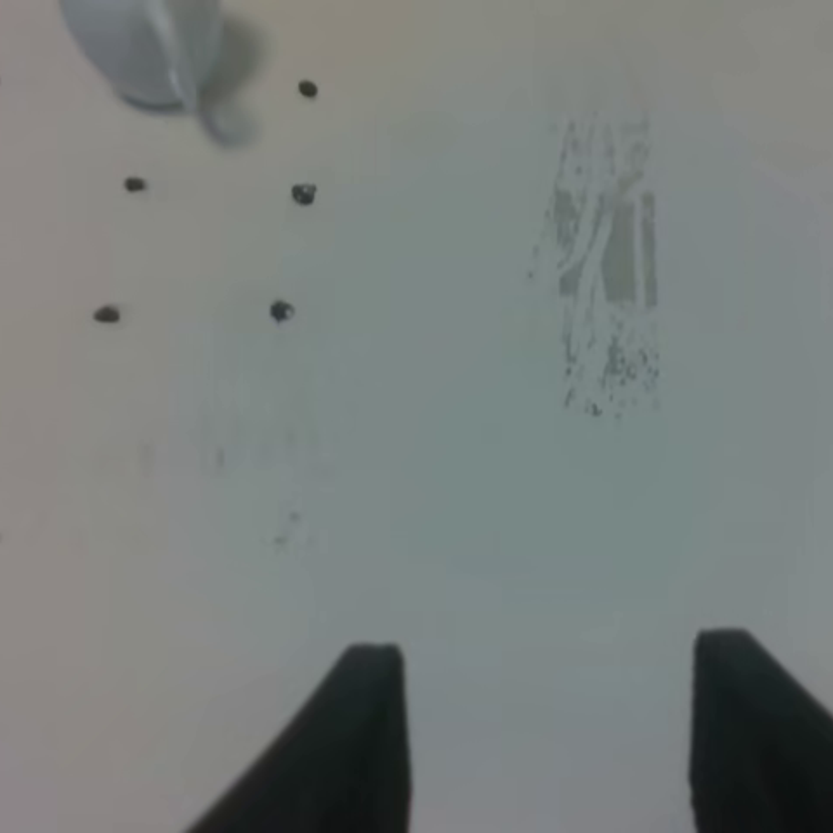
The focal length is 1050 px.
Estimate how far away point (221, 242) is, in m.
0.471
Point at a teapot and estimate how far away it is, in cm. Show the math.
Position in the image: (151, 45)
Edges: (85, 57), (219, 57)
Size in the image = 219 - 85 = 134 px
Physical size: about 6.1 cm
Depth = focal length * physical size / size in the image = 1050 * 6.1 / 134 = 47.8 cm
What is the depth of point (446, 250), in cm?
46.7
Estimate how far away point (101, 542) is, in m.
0.395
